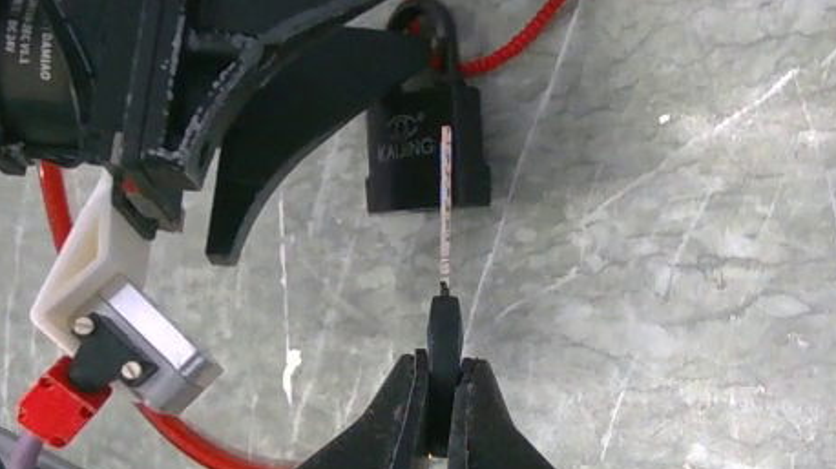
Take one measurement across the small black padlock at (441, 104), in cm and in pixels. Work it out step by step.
True span ≈ 4.4 cm
Edges: (376, 104), (480, 104)
Span in pixels = 480 − 376 = 104 px
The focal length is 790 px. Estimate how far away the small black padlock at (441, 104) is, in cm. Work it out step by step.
Distance = focal length × true span ÷ span in pixels = 790 × 4.4 ÷ 104 = 33.4 cm
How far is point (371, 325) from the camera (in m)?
0.383
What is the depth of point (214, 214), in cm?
30.6
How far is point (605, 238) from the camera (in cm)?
30.0
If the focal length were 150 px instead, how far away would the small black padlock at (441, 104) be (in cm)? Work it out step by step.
Distance = focal length × true span ÷ span in pixels = 150 × 4.4 ÷ 104 = 6.3 cm
